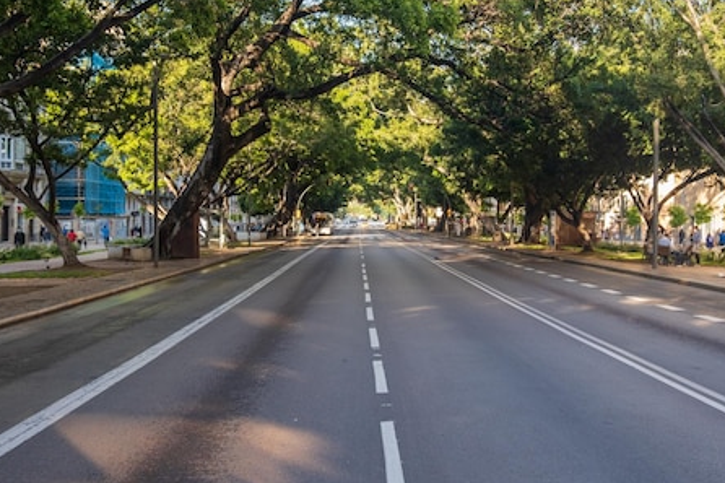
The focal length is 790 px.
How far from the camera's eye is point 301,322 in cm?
1393

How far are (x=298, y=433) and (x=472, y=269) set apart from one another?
23.0m

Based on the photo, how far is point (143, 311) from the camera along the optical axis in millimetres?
16245

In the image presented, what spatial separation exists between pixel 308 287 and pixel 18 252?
772 inches

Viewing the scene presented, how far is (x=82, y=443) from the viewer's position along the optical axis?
6.33 meters

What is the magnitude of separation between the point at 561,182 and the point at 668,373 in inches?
1248

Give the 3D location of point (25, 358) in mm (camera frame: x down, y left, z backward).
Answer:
(1556, 4489, -10528)

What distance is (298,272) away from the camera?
27.9 metres

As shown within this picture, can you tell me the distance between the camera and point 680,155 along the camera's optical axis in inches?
1345

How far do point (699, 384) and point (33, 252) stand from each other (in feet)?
109

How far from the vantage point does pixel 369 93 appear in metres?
45.9

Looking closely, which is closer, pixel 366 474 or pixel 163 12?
pixel 366 474

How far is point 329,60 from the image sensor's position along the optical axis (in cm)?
2850

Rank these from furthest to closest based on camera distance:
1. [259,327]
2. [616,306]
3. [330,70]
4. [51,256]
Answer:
[51,256] → [330,70] → [616,306] → [259,327]

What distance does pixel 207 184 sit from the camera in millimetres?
32283

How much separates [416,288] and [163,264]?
13804 millimetres

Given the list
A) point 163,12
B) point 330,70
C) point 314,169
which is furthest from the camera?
point 314,169

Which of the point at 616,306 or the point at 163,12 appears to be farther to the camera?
the point at 163,12

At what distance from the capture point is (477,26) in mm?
24948

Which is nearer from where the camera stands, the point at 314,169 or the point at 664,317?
the point at 664,317

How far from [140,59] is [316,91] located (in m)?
7.95

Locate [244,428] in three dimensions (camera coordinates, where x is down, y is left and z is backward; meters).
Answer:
(1.60, 1.01, -6.76)

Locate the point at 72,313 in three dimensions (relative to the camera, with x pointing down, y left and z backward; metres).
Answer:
(1.45, 5.91, -16.10)
